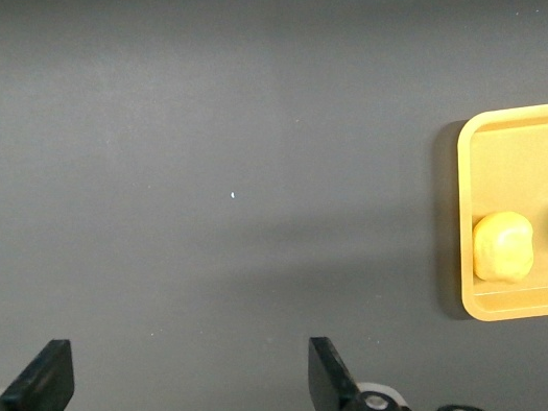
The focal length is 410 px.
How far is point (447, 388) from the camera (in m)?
0.56
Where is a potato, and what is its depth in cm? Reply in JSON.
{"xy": [503, 246], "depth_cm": 46.7}
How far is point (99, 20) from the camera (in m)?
0.49
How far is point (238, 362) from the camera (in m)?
0.56
